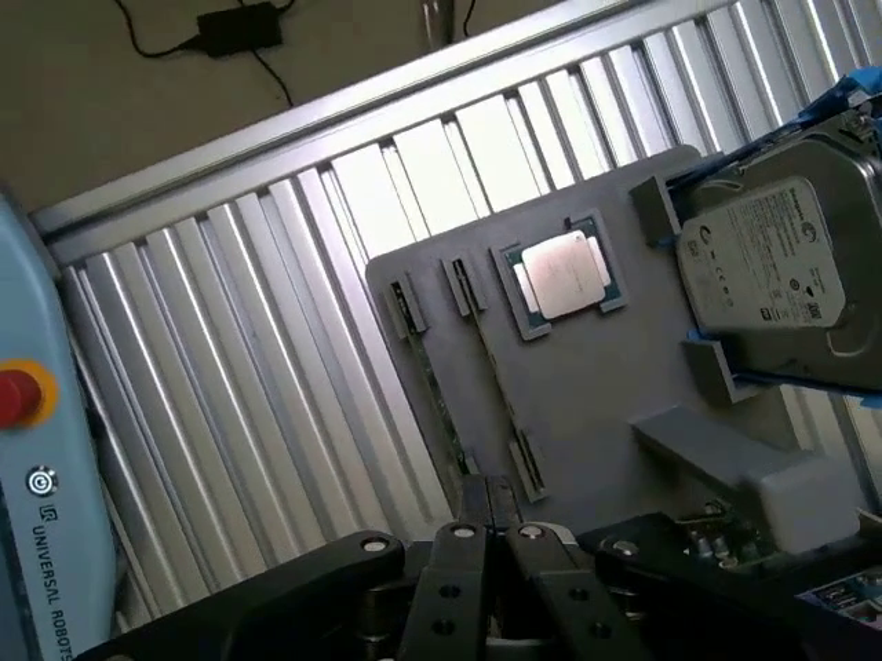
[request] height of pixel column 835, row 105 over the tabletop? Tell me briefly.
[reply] It's 150 mm up.
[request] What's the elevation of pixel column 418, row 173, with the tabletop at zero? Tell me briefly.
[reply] Its height is 0 mm.
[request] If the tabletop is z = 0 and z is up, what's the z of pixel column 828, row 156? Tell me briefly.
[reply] It's 143 mm up.
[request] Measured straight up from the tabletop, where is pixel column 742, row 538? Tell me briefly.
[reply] Its height is 75 mm.
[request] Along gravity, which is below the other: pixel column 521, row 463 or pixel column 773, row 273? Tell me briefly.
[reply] Pixel column 521, row 463 is lower.
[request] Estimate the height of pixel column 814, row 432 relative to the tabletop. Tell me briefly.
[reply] It's 0 mm up.
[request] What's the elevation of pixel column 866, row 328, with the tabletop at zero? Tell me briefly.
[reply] It's 134 mm up.
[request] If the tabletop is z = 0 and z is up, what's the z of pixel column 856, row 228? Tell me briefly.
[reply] Its height is 144 mm.
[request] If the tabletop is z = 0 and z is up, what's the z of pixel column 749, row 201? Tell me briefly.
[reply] Its height is 96 mm.
